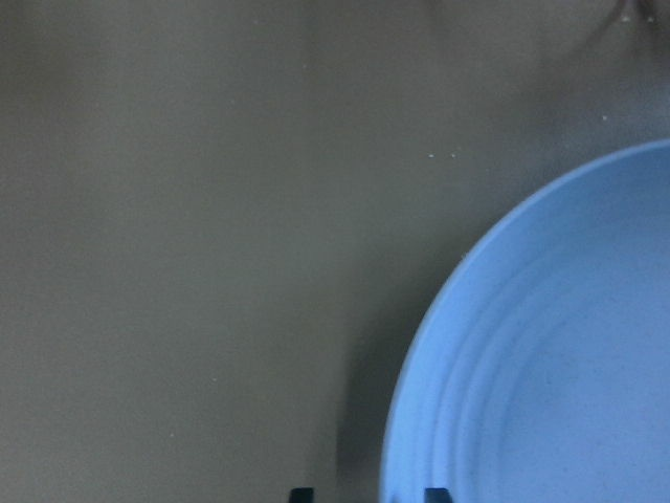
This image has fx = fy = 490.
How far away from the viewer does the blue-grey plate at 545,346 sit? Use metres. 0.177 metres
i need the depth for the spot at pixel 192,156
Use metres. 0.180 metres
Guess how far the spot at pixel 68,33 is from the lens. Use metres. 0.182 metres
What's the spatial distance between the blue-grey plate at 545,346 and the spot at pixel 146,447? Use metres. 0.147 metres
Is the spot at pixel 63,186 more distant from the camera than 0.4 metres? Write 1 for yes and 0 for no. 0
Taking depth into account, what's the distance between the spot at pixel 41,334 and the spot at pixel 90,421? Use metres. 0.035 metres
